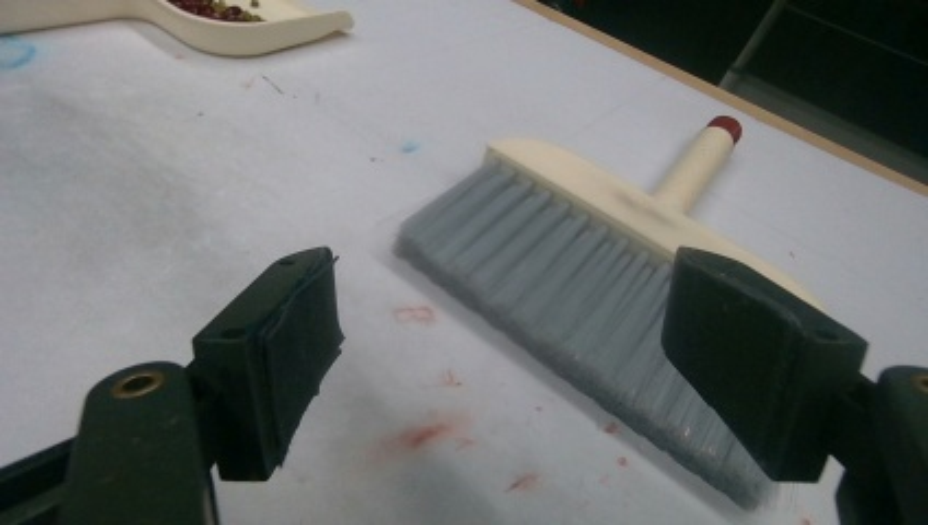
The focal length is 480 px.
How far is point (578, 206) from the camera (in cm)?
20.5
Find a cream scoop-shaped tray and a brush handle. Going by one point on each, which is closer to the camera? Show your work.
Cream scoop-shaped tray: pixel (294, 25), depth ≈ 28.3 cm
Brush handle: pixel (688, 178), depth ≈ 24.9 cm
Compare the depths: 24.9 < 28.3
Closer to the camera: brush handle
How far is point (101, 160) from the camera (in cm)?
19.0
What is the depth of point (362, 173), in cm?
22.0
